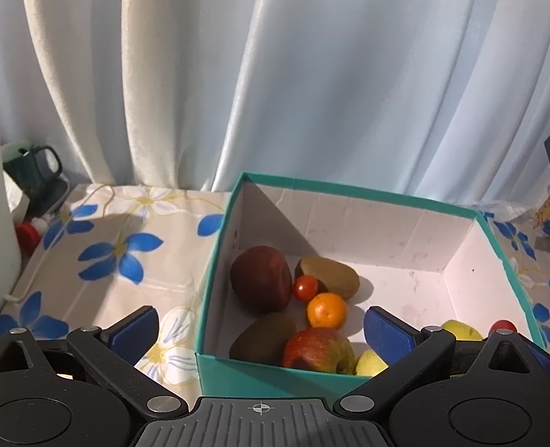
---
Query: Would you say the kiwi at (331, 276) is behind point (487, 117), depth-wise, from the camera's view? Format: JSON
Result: {"answer": false}
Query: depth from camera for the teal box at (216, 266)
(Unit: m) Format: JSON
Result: {"answer_m": 0.236}
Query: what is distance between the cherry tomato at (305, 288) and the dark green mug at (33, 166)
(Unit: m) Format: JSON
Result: {"answer_m": 0.415}
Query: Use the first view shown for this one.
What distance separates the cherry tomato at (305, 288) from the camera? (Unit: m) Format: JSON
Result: {"answer_m": 0.310}
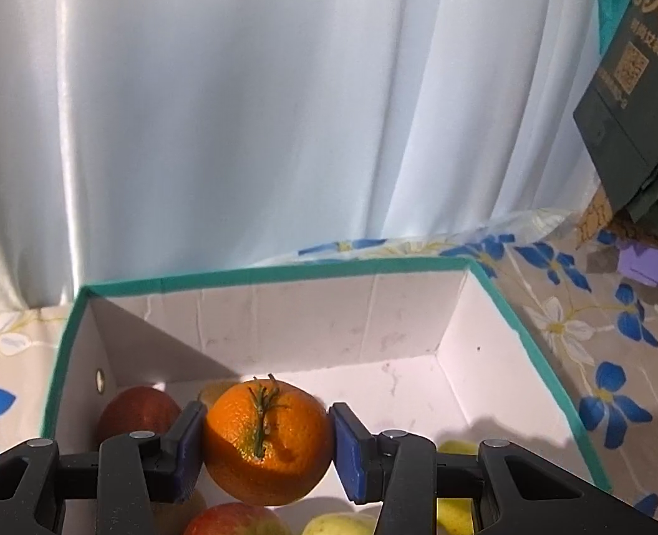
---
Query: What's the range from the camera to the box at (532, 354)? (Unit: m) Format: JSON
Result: {"answer_m": 0.273}
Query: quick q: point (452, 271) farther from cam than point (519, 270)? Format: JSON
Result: {"answer": false}
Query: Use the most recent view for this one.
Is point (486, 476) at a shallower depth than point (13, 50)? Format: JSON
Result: {"answer": true}
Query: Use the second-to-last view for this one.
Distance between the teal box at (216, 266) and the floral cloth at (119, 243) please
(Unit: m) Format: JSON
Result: {"answer_m": 0.202}
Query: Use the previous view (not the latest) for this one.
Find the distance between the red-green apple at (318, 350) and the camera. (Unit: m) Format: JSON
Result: {"answer_m": 0.223}
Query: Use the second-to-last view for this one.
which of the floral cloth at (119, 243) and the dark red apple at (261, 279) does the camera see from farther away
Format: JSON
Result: {"answer": "floral cloth"}
